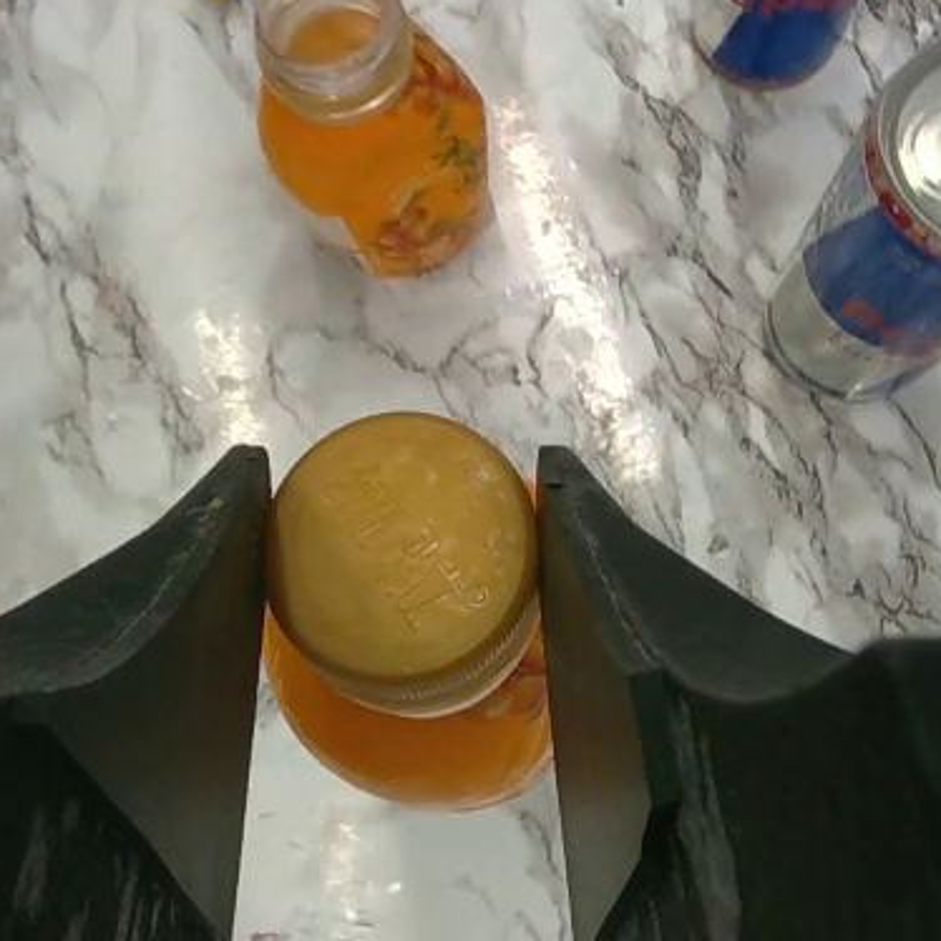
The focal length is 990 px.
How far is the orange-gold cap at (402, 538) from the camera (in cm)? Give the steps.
Physical size ≈ 4.1 cm
Edge pixels: (402, 413), (402, 713)
Size in pixels = 713 - 413 = 300 px
Distance = focal length · physical size / size in pixels = 990 · 4.1 / 300 = 13.5 cm
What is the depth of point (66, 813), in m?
0.067
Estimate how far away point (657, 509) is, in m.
0.314
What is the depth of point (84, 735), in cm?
7.0
